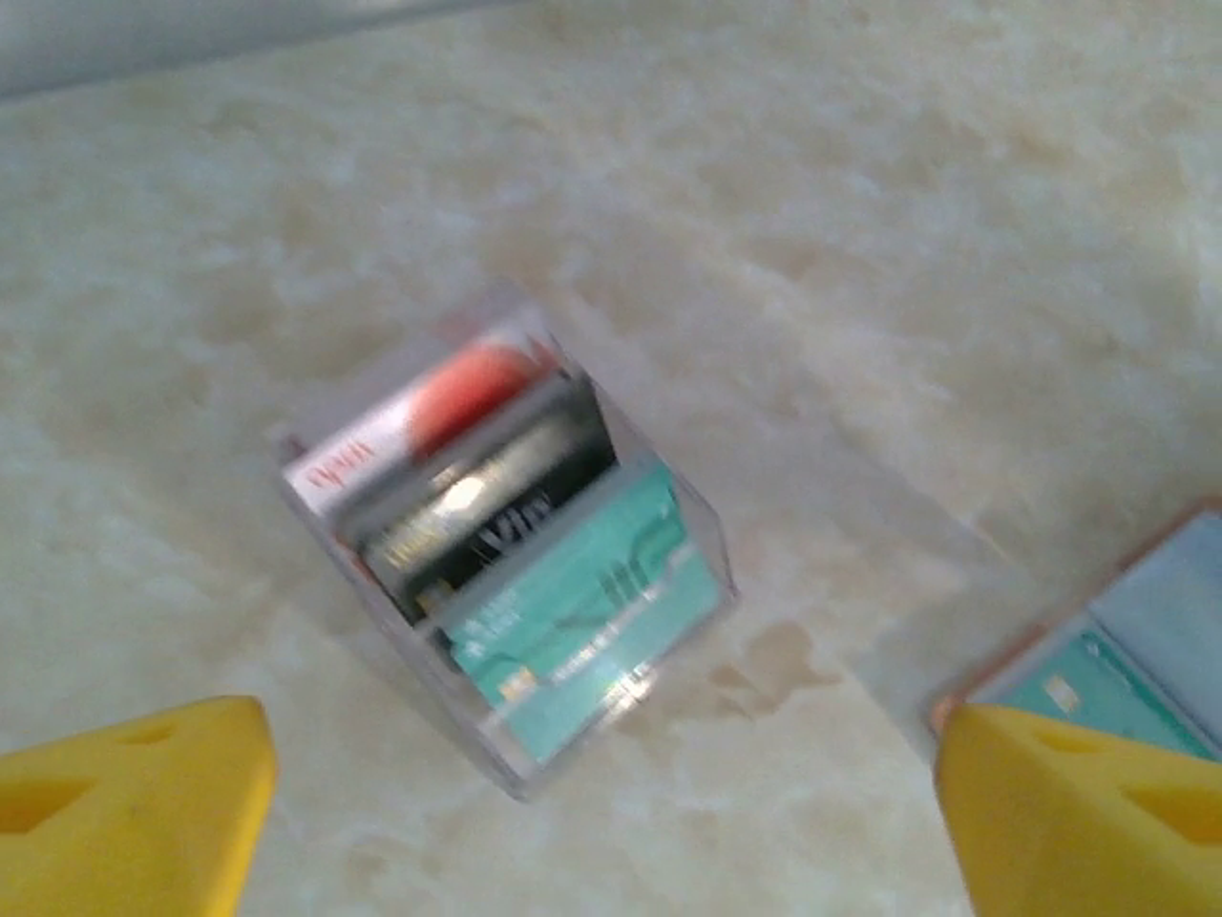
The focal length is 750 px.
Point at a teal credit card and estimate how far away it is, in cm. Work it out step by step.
Position in the image: (575, 629)
Edge pixels: (489, 704), (686, 530)
Apparent size = √((686 − 489)² + (704 − 530)²) = 263 px
Physical size ≈ 8.3 cm
Distance from the camera = focal length × physical size ÷ apparent size = 750 × 8.3 ÷ 263 = 23.7 cm
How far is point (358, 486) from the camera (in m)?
0.228
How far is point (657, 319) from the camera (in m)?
0.341
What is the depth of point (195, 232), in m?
0.370
